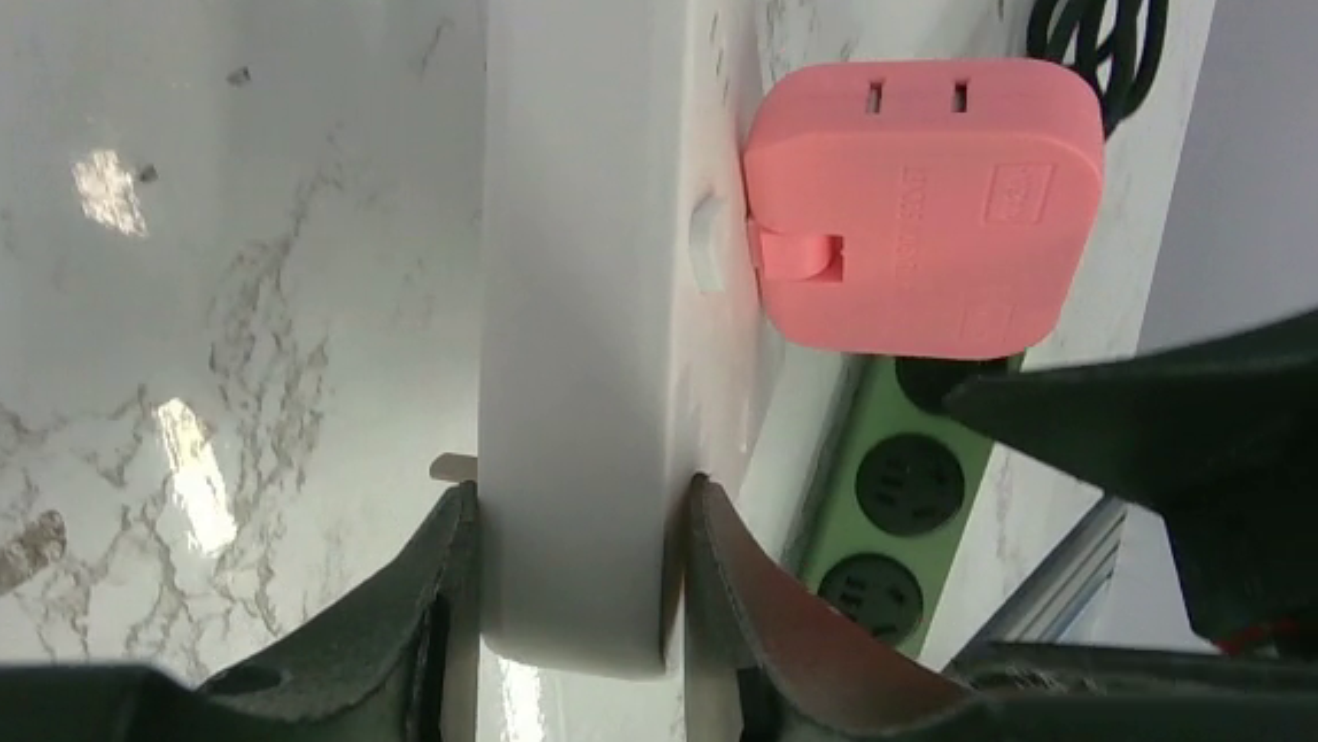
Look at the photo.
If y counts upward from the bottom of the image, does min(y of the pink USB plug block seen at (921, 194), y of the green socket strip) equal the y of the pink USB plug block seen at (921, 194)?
no
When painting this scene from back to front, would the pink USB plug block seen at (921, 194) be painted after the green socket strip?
yes
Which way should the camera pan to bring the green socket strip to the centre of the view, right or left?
right
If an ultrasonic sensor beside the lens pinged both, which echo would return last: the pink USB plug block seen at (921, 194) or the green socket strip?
the green socket strip
